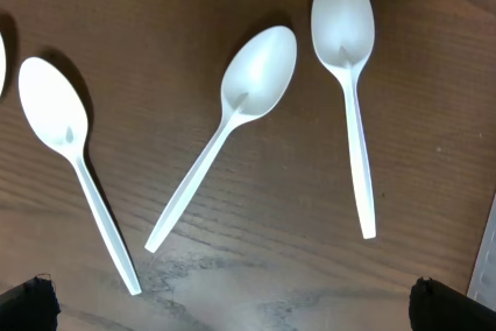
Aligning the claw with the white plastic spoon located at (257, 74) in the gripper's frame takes 1.8 centimeters to the right and 2.1 centimeters up.
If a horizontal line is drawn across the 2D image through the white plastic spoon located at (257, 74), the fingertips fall below it.
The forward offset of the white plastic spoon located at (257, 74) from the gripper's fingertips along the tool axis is 16.1 centimeters.
